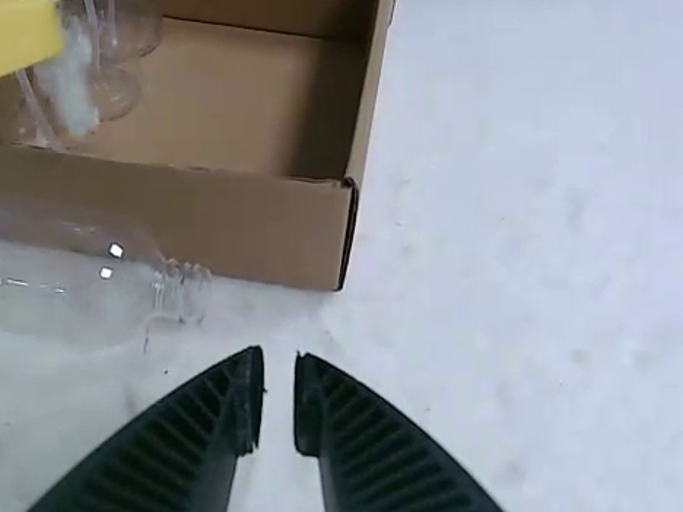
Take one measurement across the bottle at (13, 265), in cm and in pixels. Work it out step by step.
Actual size ≈ 4.4 cm
Edge pixels: (1, 329), (26, 199)
Apparent size = √((26 − 1)² + (329 − 199)²) = 132 px
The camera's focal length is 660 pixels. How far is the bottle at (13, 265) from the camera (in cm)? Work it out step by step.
Distance from the camera = focal length × actual size / apparent size = 660 × 4.4 / 132 = 22.0 cm
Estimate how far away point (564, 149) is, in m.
0.280
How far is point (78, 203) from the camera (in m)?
0.208
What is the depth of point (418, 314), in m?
0.227
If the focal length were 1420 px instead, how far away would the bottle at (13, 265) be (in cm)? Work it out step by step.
Distance from the camera = focal length × actual size / apparent size = 1420 × 4.4 / 132 = 47.3 cm
